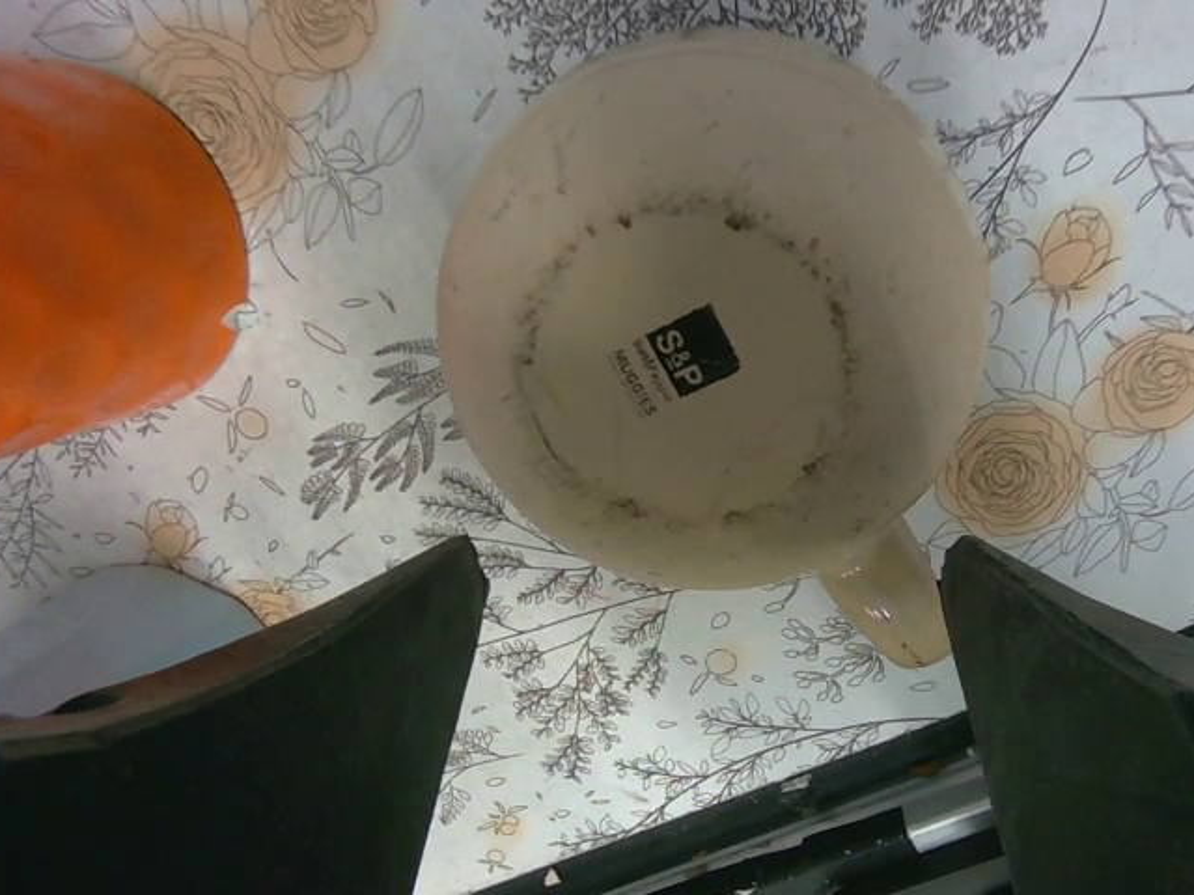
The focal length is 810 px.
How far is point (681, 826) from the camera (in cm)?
26.1
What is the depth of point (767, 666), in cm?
23.5
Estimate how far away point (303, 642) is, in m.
0.094
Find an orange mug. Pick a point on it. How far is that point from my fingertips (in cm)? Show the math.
Where the fingertips would meet: at (710, 556), depth: about 14.9 cm
Orange mug: at (77, 219), depth: about 16.0 cm
Ahead = object depth - fingertip depth = 16.0 - 14.9 = 1.1 cm
Right of the fingertips: about -12.7 cm
Down from the fingertips: about -6.6 cm
Straight-line distance = sqrt(ahead^2 + right^2 + down^2) = sqrt(1.1^2 + (-12.7)^2 + (-6.6)^2) = 14.4 cm
